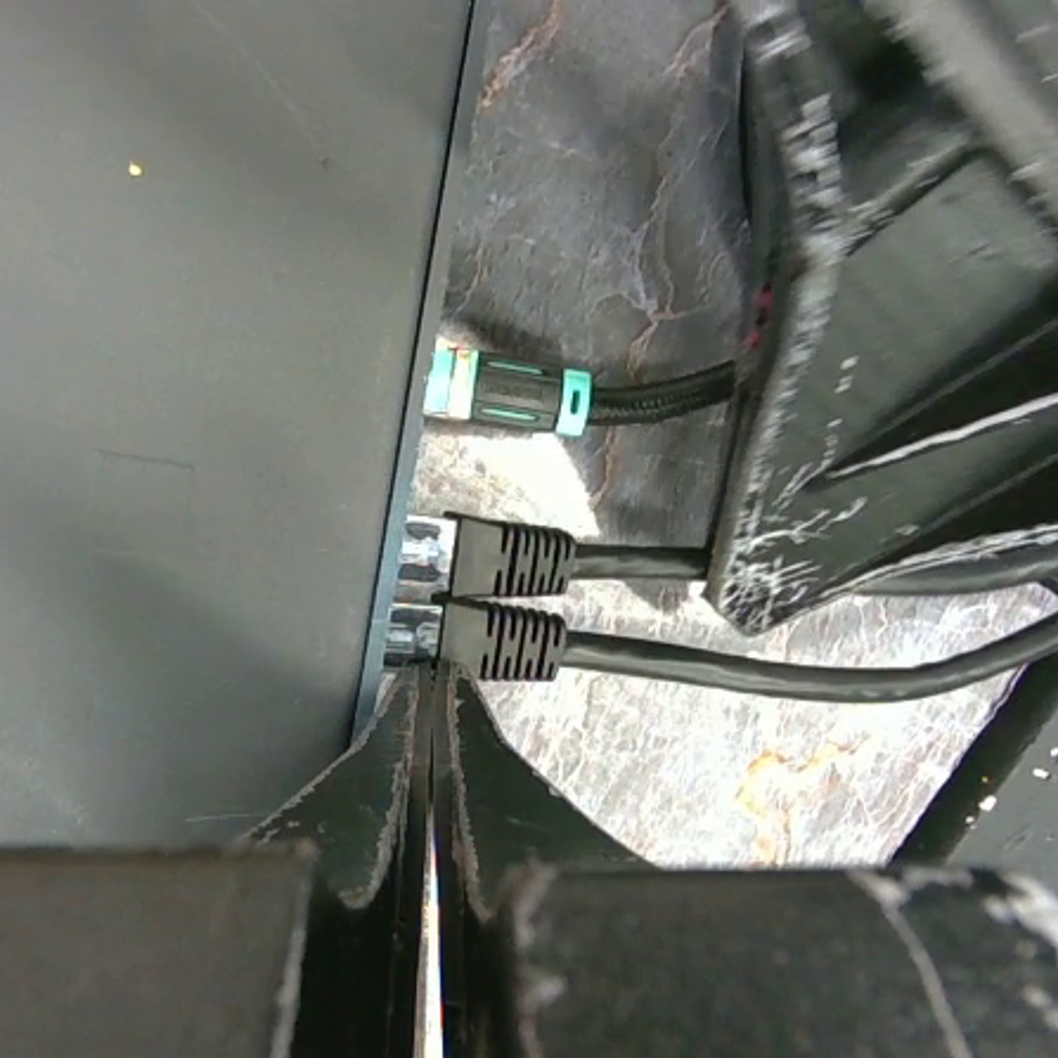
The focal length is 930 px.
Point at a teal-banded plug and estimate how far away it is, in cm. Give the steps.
Location: (474, 384)
Endpoints: (502, 427), (515, 360)
Size in the image = sqrt((515 - 502)^2 + (427 - 360)^2) = 68 px
Real size: about 1.1 cm
Distance = focal length * real size / size in the image = 930 * 1.1 / 68 = 15.0 cm
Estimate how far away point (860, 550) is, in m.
0.15
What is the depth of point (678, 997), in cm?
3.1
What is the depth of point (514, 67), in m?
0.17
